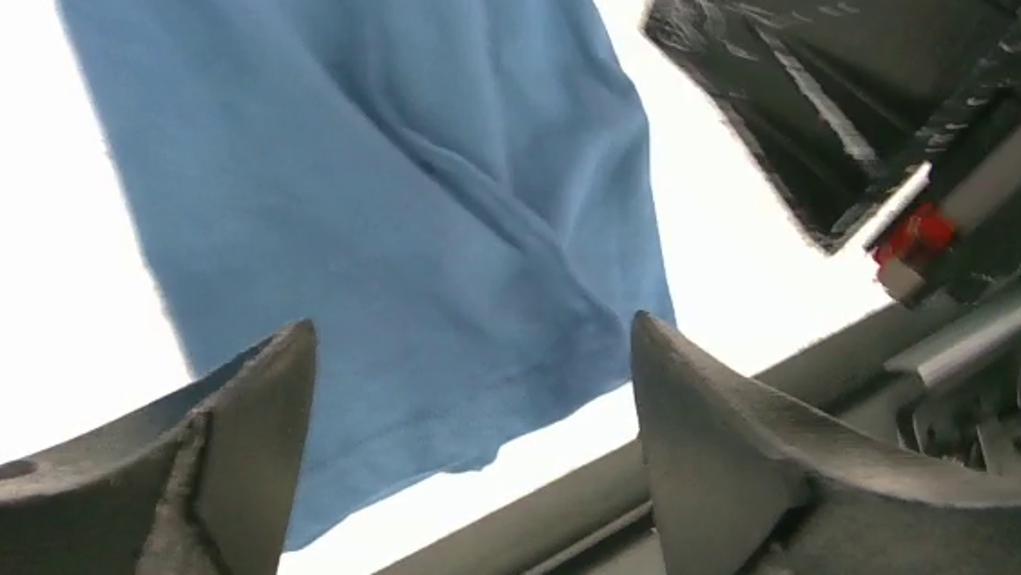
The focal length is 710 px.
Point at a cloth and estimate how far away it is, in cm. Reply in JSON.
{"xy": [369, 106], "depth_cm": 24.2}
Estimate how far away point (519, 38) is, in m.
0.276
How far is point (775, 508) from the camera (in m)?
0.075
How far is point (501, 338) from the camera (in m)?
0.251
